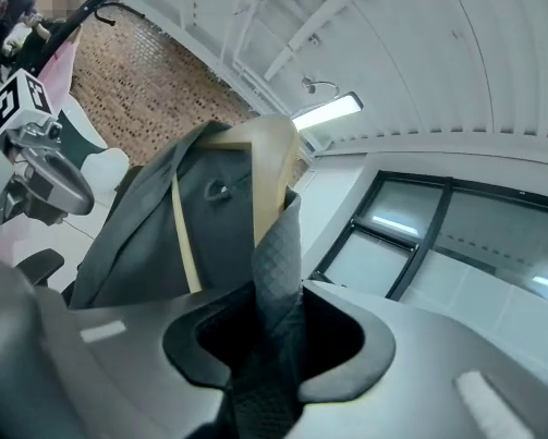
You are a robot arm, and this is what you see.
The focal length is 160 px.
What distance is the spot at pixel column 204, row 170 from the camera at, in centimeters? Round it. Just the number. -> 15
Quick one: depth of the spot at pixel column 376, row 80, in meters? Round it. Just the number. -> 1.12
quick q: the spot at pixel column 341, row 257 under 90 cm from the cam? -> no
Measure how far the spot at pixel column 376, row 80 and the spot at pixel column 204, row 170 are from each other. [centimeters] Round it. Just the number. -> 197
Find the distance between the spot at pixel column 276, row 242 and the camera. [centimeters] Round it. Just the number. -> 9
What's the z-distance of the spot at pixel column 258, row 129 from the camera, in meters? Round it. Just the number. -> 0.13
